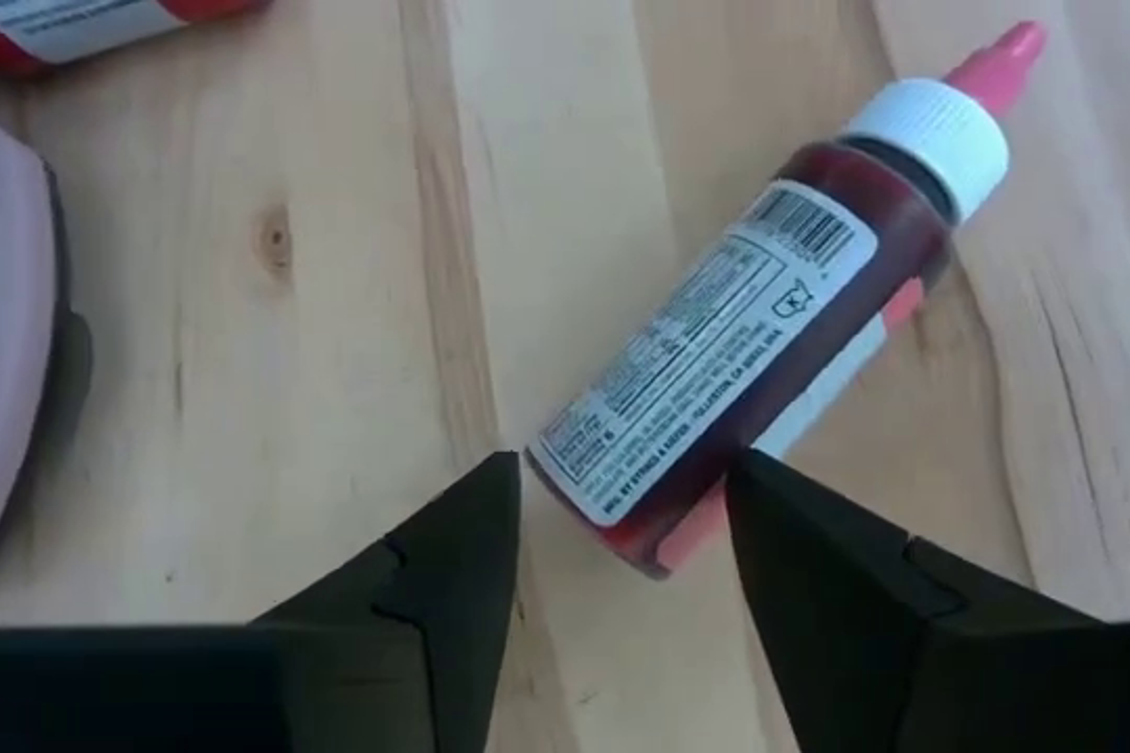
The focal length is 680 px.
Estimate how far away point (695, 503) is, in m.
0.107
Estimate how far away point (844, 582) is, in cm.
7.0
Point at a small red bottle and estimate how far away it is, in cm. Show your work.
Location: (758, 333)
Edges: (744, 213), (881, 339)
Size in the image = sqrt((881 - 744)^2 + (339 - 213)^2) = 186 px
Actual size: about 3.0 cm
Depth = focal length * actual size / size in the image = 680 * 3.0 / 186 = 11.0 cm
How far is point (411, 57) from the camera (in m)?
0.168
